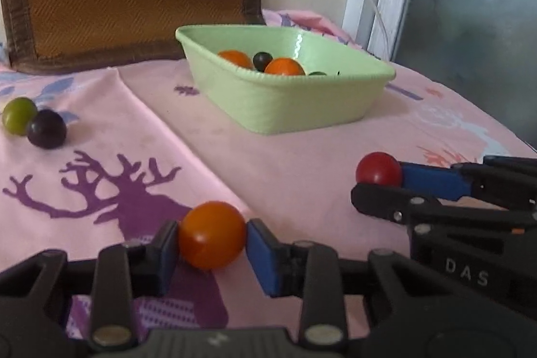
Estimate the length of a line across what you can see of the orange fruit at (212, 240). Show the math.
Actual size ≈ 3.0 cm
Edges: (212, 200), (212, 270)
Size in pixels = 270 − 200 = 70 px
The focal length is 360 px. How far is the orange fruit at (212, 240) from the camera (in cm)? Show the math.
Distance = focal length × actual size ÷ size in pixels = 360 × 3.0 ÷ 70 = 15.4 cm
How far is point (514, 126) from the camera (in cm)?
46.1
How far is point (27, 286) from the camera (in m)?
0.079
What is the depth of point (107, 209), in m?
0.189
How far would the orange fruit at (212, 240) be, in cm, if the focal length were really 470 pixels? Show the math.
Distance = focal length × actual size ÷ size in pixels = 470 × 3.0 ÷ 70 = 20.1 cm
